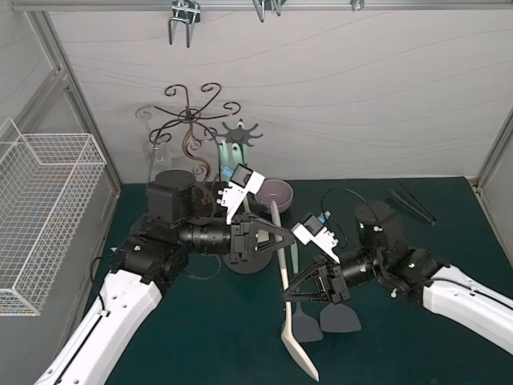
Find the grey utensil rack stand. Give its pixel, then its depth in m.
(239, 134), 0.766 m
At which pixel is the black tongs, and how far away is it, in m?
(423, 212), 1.159 m
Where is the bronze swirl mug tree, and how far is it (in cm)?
(200, 146), 101.7 cm
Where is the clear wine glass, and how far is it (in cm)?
(158, 154), 100.2 cm
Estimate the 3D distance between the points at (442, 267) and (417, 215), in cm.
62.6
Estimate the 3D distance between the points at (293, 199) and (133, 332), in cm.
71.5
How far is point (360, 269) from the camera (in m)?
0.630
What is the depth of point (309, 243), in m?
0.629
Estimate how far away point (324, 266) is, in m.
0.621
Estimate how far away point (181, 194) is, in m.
0.533
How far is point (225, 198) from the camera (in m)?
0.592
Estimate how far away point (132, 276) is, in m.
0.494
